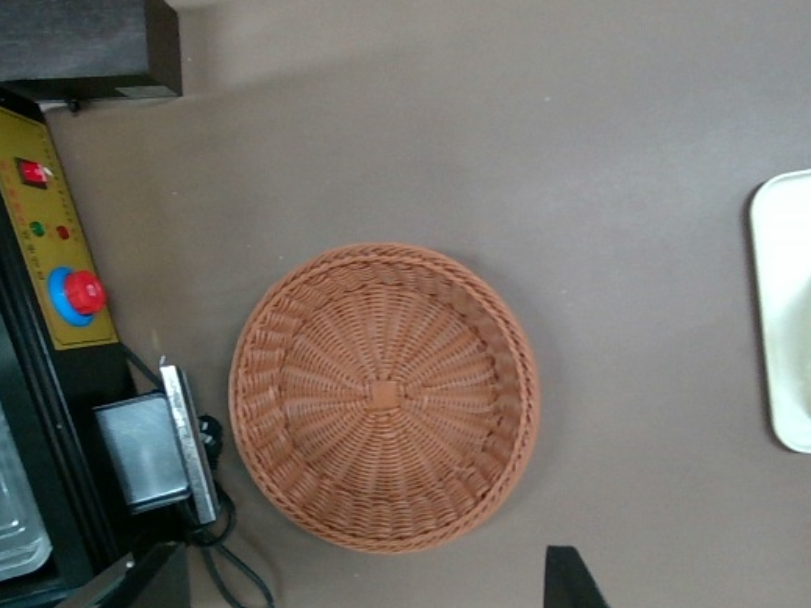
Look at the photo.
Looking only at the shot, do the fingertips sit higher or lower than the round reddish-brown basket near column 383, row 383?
lower
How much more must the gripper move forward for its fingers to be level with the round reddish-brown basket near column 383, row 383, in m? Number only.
0.432
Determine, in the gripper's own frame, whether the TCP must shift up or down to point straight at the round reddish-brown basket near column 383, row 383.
down
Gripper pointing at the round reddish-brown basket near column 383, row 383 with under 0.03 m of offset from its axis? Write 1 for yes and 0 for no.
0
